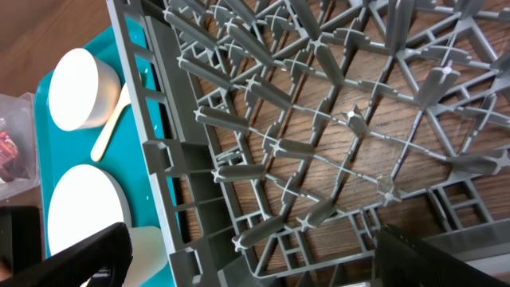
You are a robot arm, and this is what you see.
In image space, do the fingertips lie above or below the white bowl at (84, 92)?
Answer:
below
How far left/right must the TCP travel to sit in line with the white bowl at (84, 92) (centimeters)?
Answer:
23.8 to the left
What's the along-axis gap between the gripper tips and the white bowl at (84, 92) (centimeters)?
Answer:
28.1
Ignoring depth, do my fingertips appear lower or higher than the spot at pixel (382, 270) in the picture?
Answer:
higher
